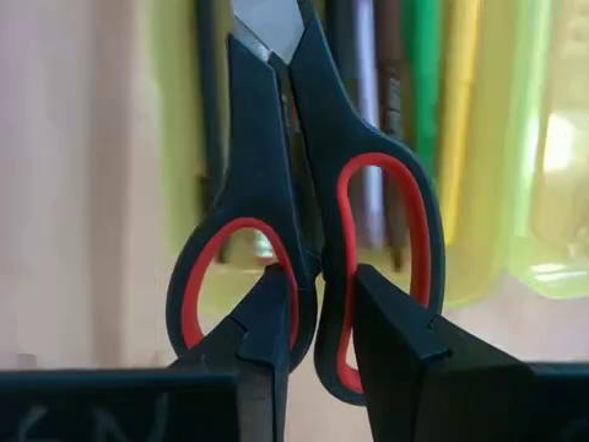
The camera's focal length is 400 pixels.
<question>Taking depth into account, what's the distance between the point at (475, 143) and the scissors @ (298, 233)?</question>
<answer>13.0cm.</answer>
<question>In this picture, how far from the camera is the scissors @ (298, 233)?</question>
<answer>9.7cm.</answer>
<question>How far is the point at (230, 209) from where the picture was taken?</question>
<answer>9.4cm.</answer>
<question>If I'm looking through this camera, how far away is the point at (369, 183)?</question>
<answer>18.6cm.</answer>
